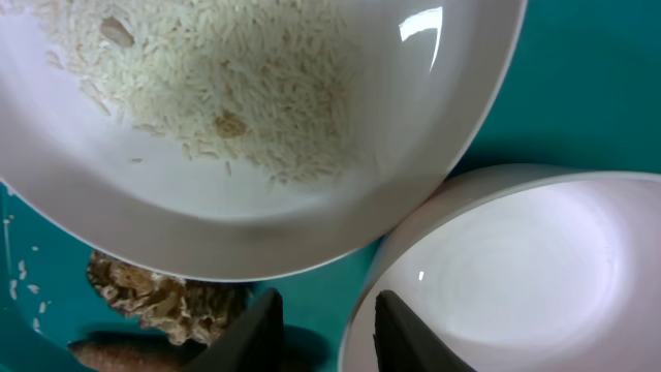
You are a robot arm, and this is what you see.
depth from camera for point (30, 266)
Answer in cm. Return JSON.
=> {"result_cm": 15.9}
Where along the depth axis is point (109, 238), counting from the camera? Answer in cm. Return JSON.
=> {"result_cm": 12.6}
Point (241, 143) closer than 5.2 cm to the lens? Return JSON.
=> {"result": false}
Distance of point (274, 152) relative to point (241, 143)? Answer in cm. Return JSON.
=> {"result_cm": 1.2}
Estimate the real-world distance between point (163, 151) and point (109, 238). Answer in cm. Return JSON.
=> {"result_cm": 3.8}
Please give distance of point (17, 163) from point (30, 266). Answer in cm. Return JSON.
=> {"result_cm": 6.5}
